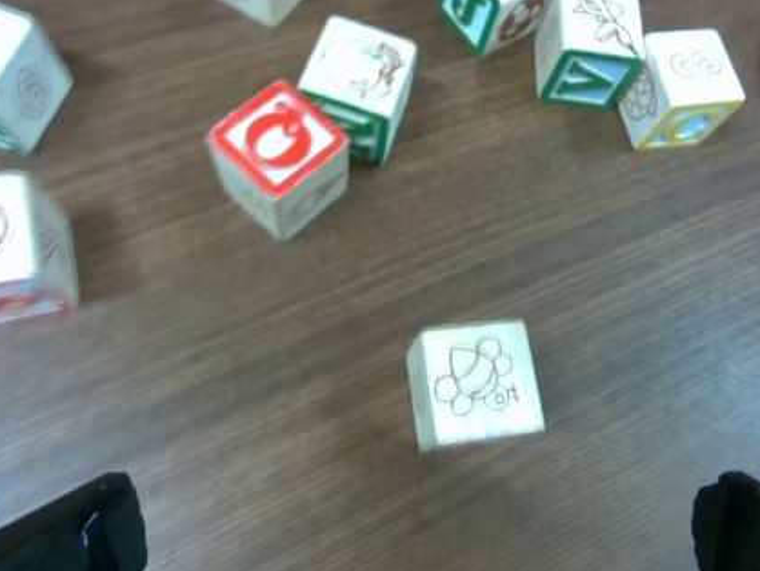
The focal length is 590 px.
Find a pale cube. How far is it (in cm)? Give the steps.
Location: (360, 66)
Opposite edges: (304, 71), (404, 106)
Size in pixels = √((404 - 304)² + (106 - 71)²) = 106 px
Real size ≈ 3.2 cm
Distance = focal length × real size / size in pixels = 590 × 3.2 / 106 = 17.8 cm
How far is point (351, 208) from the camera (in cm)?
20.4
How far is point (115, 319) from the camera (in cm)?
18.0
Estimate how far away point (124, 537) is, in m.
0.090
